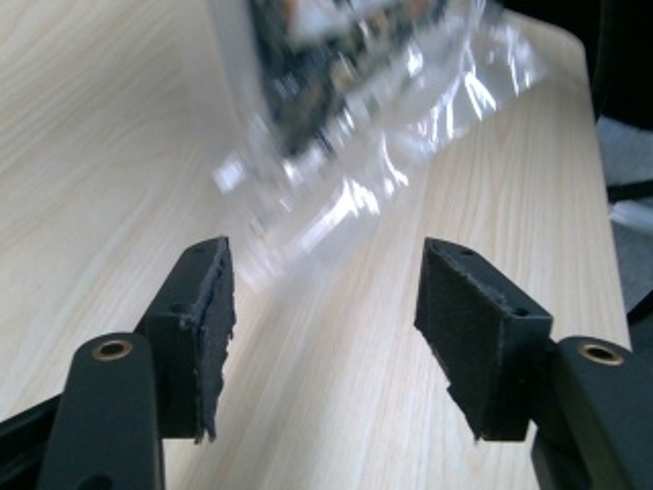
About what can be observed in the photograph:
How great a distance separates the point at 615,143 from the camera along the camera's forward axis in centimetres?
155.1

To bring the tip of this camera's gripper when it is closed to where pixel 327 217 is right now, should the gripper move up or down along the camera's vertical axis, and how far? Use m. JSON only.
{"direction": "up", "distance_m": 0.020}

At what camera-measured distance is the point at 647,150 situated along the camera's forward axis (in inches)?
61.89

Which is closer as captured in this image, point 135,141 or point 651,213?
point 135,141

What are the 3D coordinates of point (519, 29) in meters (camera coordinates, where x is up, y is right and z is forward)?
(0.188, 0.167, 0.399)

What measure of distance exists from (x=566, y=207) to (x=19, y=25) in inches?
13.30

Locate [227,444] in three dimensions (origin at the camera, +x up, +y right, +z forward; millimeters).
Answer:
(-66, -33, 145)

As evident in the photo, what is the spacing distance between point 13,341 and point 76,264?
0.036m

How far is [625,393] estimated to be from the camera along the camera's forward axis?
0.203ft

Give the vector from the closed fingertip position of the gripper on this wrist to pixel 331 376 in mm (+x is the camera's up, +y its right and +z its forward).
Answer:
(-43, 1, 55)

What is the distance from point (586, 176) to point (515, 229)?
0.274ft

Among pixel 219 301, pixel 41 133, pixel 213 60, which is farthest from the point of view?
pixel 213 60

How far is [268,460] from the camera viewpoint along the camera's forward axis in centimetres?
14.5

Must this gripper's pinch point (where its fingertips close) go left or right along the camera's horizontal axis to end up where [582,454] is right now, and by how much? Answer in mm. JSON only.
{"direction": "right", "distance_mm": 32}

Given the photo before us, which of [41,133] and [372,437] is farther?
[41,133]

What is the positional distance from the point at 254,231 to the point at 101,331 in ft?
0.250

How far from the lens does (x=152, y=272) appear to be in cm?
17.4

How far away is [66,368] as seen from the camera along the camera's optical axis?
0.144 metres

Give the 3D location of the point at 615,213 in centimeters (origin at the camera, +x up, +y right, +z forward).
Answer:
(9.0, 82.0, 133.5)

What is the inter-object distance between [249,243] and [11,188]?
0.107 meters

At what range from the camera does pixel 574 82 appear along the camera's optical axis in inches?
14.23

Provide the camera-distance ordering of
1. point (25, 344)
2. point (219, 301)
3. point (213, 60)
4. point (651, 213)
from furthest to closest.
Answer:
point (651, 213)
point (213, 60)
point (25, 344)
point (219, 301)

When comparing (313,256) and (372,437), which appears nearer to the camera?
(372,437)

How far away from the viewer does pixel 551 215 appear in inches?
10.11

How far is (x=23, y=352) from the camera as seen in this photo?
14.3 centimetres

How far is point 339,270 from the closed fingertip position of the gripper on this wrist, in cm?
8.6

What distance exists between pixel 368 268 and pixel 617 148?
1.666 metres
